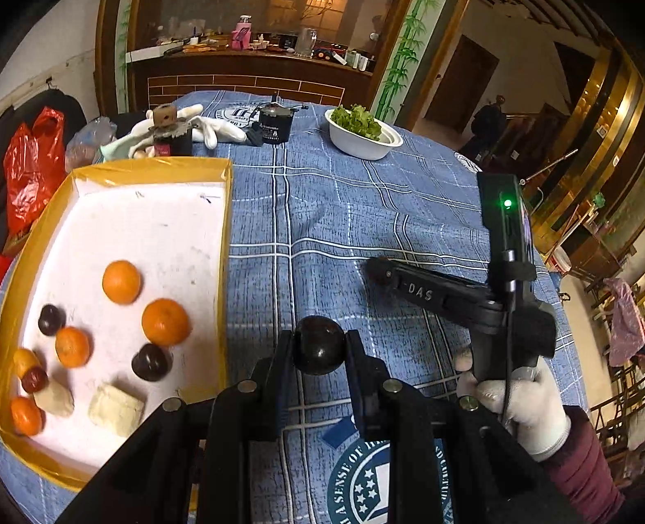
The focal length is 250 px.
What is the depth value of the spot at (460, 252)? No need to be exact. 33 centimeters from the camera.
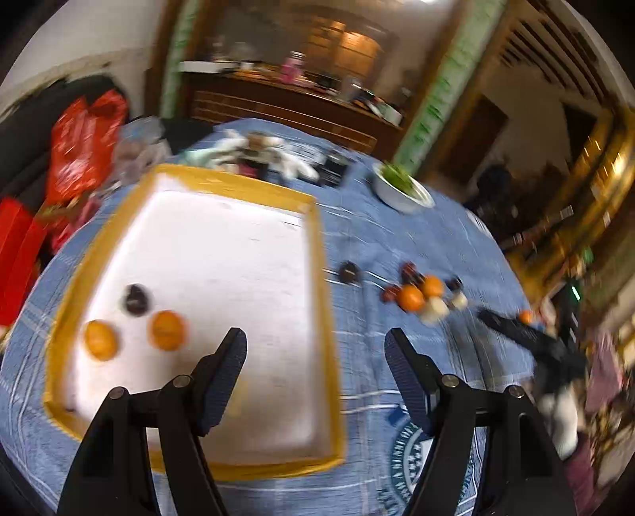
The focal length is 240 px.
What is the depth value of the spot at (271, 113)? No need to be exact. 101 centimeters from the camera.
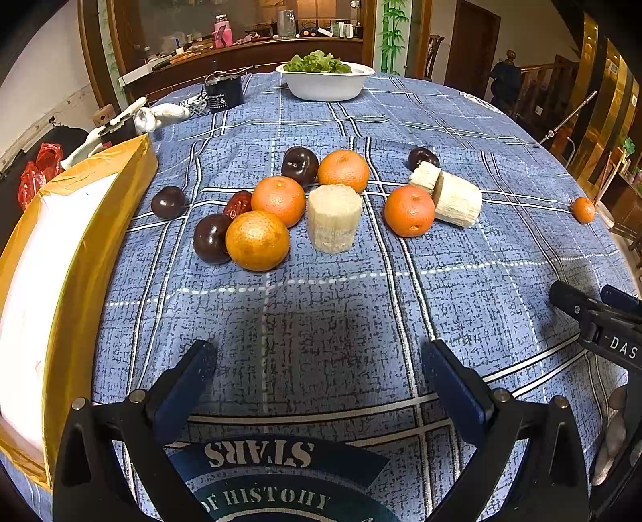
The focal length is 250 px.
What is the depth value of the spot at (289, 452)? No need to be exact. 8 centimeters from the camera.
